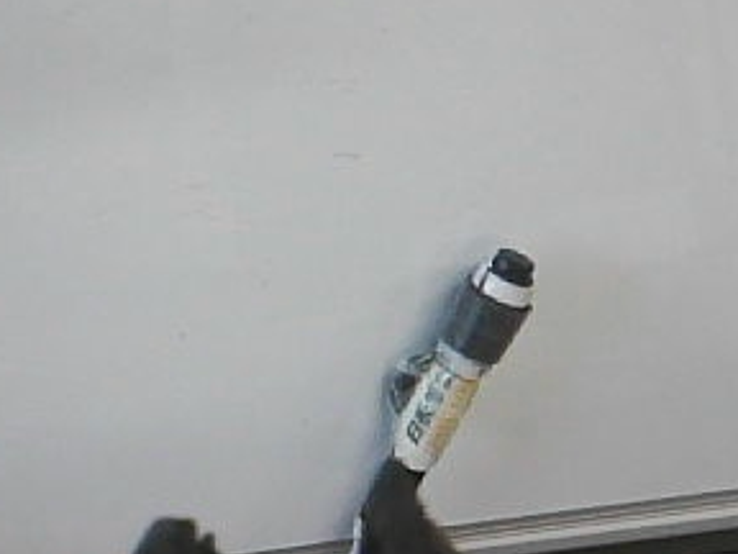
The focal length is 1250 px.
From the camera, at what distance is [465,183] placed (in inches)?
15.65

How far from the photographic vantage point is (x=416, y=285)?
0.414 m

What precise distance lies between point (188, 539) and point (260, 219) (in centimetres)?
28.3

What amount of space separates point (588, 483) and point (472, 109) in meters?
0.157

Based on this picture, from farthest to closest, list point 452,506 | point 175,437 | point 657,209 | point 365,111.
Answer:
point 452,506 > point 175,437 > point 657,209 > point 365,111

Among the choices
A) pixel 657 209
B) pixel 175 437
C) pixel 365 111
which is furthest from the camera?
pixel 175 437

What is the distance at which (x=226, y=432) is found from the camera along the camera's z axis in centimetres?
43.6

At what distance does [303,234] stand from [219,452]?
91 millimetres

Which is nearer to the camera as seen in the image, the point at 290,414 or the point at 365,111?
the point at 365,111

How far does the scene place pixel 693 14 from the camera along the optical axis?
1.238 ft

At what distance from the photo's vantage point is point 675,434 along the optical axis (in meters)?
0.456

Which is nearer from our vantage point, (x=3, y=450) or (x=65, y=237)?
(x=65, y=237)

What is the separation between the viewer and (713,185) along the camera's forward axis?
0.407 metres

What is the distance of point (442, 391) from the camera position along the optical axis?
0.407 meters

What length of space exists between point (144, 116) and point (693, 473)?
0.782 ft

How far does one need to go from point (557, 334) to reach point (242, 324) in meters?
0.107

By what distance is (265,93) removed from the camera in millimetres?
376

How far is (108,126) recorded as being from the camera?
1.231ft

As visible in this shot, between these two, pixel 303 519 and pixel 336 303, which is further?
pixel 303 519

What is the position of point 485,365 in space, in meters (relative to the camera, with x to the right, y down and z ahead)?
(0.037, 0.028, 0.400)

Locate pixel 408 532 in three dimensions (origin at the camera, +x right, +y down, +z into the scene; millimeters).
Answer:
(4, 23, 112)

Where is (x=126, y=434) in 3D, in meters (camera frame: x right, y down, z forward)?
(-0.084, 0.055, 0.432)

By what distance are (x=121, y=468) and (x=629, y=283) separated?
186mm
